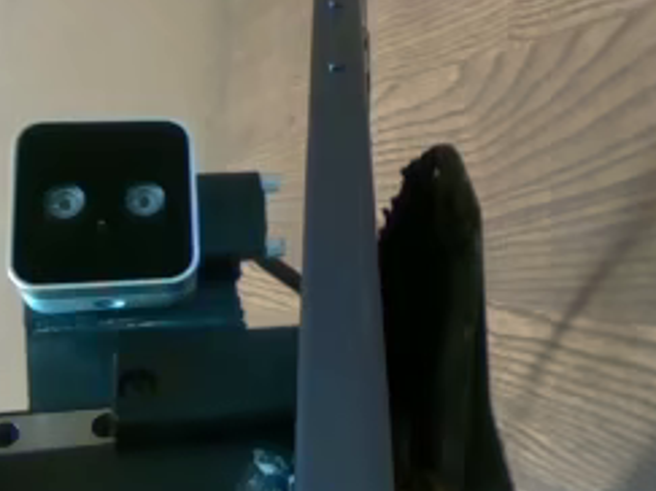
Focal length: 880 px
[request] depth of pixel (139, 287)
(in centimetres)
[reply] It's about 20.0 centimetres away.
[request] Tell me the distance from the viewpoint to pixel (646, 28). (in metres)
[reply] Approximately 0.323 metres.
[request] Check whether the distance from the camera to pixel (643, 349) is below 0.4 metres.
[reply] Yep.
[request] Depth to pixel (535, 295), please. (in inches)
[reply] About 15.2 inches from the camera.
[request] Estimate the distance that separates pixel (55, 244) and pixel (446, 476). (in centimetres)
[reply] Just about 11.2 centimetres.
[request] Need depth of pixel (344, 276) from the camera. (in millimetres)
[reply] I'd estimate 94 millimetres.
